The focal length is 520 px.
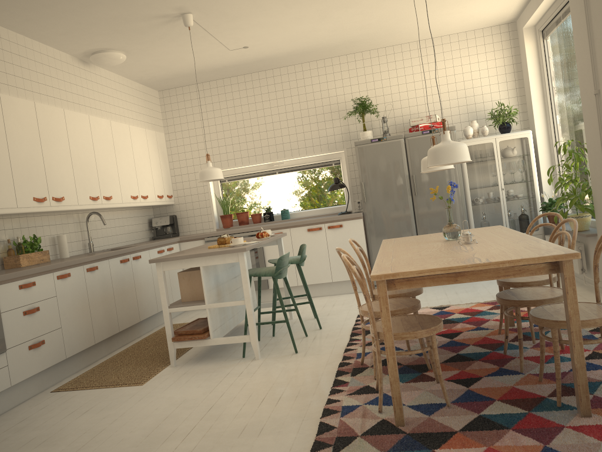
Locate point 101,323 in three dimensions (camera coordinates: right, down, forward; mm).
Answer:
(-1788, 906, 4670)

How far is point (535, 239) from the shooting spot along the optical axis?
2.85 metres

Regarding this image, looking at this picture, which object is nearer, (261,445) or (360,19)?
(261,445)

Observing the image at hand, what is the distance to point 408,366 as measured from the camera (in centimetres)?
330

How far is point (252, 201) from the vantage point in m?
7.03

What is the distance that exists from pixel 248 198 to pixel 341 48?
228 centimetres

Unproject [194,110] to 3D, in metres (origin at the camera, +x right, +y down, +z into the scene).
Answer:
(-1.41, -1.48, 6.93)

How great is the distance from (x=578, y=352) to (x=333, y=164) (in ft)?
15.6

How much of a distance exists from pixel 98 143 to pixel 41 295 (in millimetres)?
1997

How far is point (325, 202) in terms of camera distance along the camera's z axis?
6.85m

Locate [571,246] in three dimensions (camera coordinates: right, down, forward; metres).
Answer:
(1.49, 0.14, 2.87)

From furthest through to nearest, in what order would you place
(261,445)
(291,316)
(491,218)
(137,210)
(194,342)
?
(137,210), (491,218), (291,316), (194,342), (261,445)

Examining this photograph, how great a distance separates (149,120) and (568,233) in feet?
17.1

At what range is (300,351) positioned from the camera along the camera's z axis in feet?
13.2

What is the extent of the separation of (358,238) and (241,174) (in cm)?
194

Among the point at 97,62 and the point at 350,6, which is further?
the point at 97,62

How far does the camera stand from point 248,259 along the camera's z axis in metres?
5.22

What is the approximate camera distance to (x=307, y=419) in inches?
108

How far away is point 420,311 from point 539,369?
2.00 metres

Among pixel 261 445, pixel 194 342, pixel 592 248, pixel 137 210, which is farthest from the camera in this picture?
pixel 137 210

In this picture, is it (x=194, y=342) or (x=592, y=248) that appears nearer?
(x=194, y=342)

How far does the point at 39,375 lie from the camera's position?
3.91 m

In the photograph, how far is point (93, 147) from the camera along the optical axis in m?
5.31
